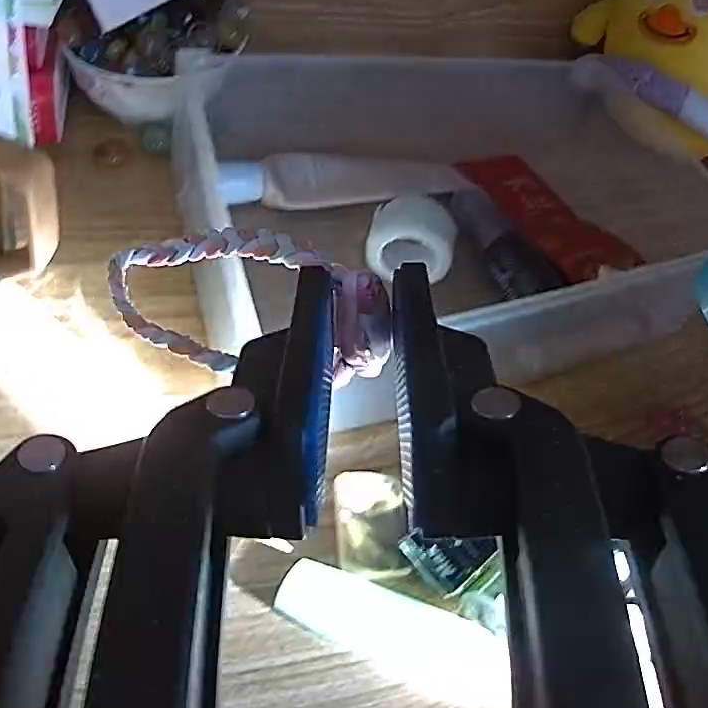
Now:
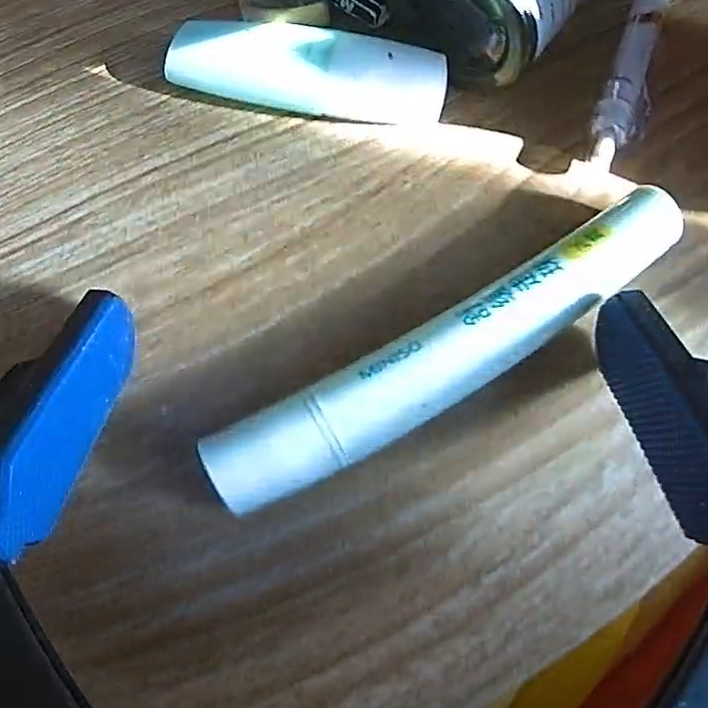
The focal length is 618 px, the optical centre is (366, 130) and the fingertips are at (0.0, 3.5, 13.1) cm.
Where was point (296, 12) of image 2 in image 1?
[385, 574]
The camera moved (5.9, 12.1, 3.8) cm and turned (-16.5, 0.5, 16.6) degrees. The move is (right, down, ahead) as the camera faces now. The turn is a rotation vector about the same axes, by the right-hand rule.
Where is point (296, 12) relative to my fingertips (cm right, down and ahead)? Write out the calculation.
Same point in image 1: (385, 574)
Lens distortion: too large to triangulate
Depth by eye ≈ 16.5 cm
Right of the camera = (x - centre x) * depth / focal length = (296 - 366) * 16.5 / 618 = -1.9 cm
Down from the camera = (y - centre y) * depth / focal length = (12 - 130) * 16.5 / 618 = -3.2 cm
Offset = (right, down, depth) - fingertips = (-1.9, -3.2, 16.5) - (0.0, 3.5, 13.1) = (-1.9, -6.7, 3.4) cm
Between the fingers? no
